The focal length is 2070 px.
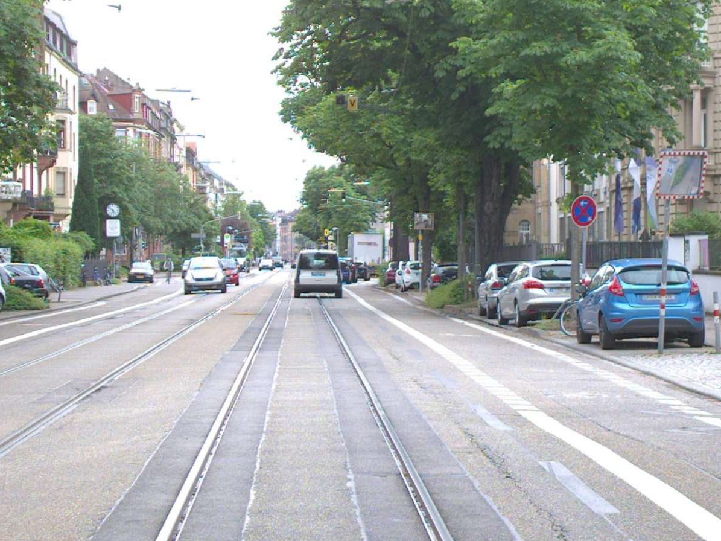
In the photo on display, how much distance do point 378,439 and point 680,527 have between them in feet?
18.2

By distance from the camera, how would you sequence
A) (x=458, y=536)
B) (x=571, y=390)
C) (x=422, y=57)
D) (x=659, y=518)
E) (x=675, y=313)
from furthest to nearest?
(x=422, y=57) → (x=675, y=313) → (x=571, y=390) → (x=659, y=518) → (x=458, y=536)

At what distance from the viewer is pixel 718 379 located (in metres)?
26.2

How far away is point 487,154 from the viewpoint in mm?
60151

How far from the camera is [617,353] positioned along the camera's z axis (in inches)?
1268

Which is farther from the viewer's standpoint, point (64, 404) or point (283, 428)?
point (64, 404)

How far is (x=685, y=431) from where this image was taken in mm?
18564

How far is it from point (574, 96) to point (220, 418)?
23.1 m

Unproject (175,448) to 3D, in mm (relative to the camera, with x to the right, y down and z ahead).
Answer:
(-1409, 1354, 15778)

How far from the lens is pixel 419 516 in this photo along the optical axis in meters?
12.0

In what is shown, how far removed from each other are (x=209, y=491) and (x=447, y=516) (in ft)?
6.94

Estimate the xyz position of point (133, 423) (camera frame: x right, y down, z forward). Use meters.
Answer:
(-1.99, 1.33, 18.09)

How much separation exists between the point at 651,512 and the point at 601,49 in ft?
95.4

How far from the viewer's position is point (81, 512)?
1196 centimetres

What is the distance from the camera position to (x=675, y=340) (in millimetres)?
31330

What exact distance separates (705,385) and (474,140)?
3669 cm

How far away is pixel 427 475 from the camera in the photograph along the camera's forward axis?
558 inches

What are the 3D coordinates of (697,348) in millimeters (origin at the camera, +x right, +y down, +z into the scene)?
(5322, 1215, 32652)

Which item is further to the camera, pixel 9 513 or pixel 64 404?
pixel 64 404

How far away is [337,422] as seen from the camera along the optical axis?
18.3m

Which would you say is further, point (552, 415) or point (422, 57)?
point (422, 57)

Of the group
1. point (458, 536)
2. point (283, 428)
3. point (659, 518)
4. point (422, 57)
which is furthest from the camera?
point (422, 57)

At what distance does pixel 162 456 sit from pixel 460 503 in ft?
11.1
